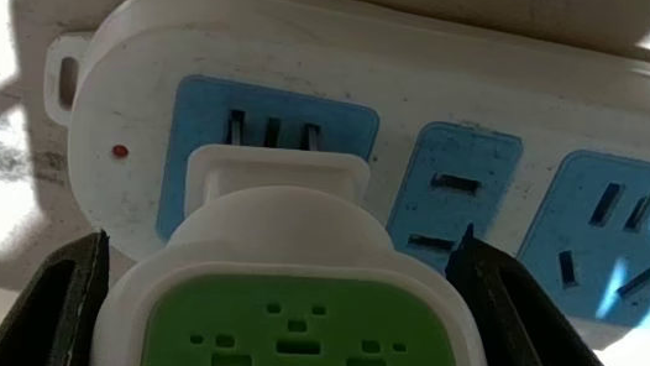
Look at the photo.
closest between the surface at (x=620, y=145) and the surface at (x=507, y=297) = surface at (x=507, y=297)
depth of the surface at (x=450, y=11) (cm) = 17
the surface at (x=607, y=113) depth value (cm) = 16
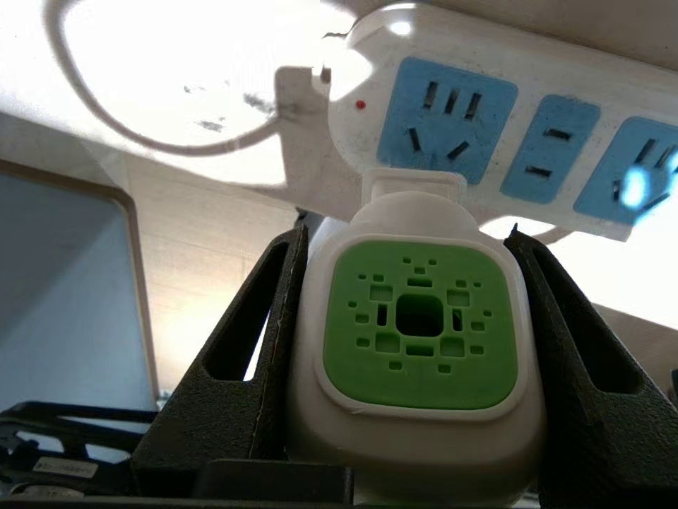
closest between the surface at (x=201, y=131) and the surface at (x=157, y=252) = surface at (x=201, y=131)
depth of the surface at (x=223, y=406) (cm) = 7
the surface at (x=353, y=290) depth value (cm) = 8
